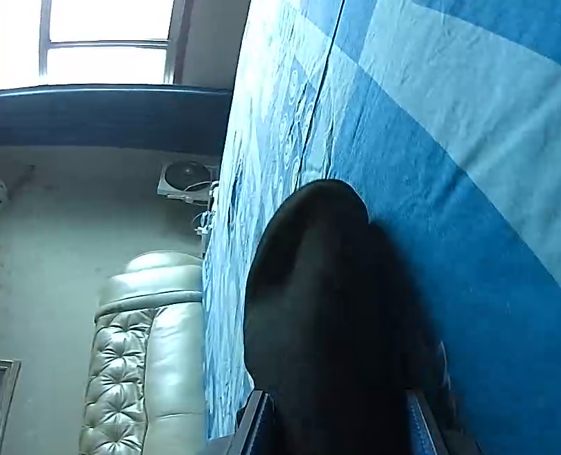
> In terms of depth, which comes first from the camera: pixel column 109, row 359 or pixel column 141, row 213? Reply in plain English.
Pixel column 109, row 359 is closer to the camera.
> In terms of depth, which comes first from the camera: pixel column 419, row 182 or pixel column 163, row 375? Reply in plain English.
Pixel column 419, row 182 is closer to the camera.
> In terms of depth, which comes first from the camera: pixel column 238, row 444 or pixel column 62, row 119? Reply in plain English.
Pixel column 238, row 444 is closer to the camera.
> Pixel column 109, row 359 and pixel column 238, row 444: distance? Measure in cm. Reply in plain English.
Roughly 190 centimeters.
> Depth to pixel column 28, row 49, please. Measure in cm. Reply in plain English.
It's about 280 centimeters away.
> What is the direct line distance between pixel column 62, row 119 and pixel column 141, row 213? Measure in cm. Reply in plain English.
It comes to 105 centimeters.
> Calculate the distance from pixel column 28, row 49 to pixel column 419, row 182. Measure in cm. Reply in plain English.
About 372 centimeters.
